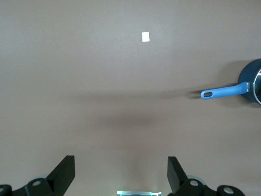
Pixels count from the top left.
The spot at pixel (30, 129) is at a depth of 24.7 in.
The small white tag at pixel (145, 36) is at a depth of 21.4 in.
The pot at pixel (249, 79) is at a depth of 20.8 in.
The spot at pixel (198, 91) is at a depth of 23.2 in.
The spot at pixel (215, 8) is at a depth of 20.5 in.
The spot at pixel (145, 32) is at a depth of 21.2 in.
